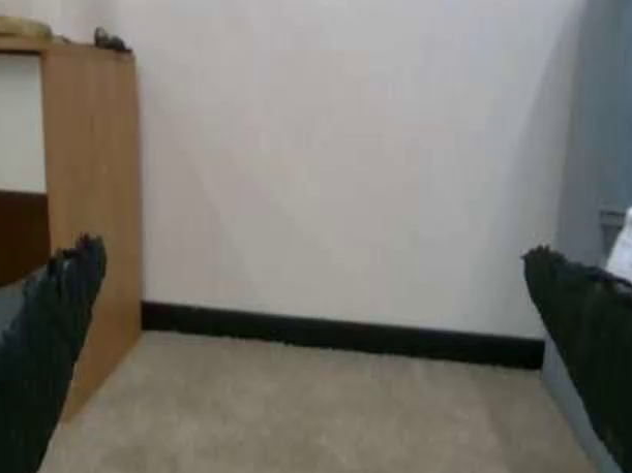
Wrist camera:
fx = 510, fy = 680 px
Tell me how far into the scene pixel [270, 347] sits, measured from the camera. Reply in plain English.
Its depth is about 40.7 inches.
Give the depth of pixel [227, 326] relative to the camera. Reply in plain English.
41.4 inches.
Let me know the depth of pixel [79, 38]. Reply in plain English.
It's roughly 39.0 inches from the lens.
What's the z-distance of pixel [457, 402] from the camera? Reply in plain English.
35.5 inches or so.
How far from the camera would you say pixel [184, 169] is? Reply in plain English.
It's roughly 40.1 inches from the lens.
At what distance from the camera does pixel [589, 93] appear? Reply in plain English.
Approximately 35.1 inches.
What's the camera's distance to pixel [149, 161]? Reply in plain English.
I'd estimate 40.1 inches.
